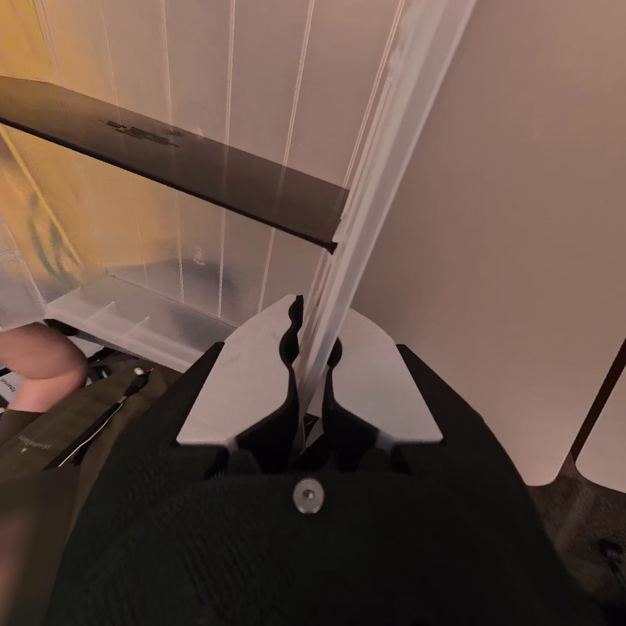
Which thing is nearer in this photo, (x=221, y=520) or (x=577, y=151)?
(x=221, y=520)

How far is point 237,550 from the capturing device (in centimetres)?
4.3

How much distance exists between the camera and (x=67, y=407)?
20.40 inches

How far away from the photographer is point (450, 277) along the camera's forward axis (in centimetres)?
19.3

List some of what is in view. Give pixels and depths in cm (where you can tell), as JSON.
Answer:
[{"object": "black divider", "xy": [189, 176], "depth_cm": 10.2}, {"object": "clear plastic bin", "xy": [359, 257]}, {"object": "olive sleeve", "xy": [51, 440], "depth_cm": 46.9}]

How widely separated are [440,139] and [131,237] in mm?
222

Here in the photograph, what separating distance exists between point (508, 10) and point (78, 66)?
223 millimetres

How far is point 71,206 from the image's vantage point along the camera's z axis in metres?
0.170

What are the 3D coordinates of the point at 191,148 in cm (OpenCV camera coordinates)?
(-6.0, -8.1, 12.9)

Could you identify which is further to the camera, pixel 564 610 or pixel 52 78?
pixel 52 78

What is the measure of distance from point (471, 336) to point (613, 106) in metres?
0.144

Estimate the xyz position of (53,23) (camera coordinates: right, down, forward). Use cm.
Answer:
(-13.1, -14.6, 13.2)

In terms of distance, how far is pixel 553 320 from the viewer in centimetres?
17.6

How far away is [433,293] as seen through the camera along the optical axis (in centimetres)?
20.4

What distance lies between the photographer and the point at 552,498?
1.073 meters

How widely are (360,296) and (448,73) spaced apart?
5.94 inches

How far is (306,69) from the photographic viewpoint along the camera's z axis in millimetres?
138

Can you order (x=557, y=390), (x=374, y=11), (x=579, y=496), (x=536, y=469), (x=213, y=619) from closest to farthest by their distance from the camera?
1. (x=213, y=619)
2. (x=374, y=11)
3. (x=557, y=390)
4. (x=536, y=469)
5. (x=579, y=496)
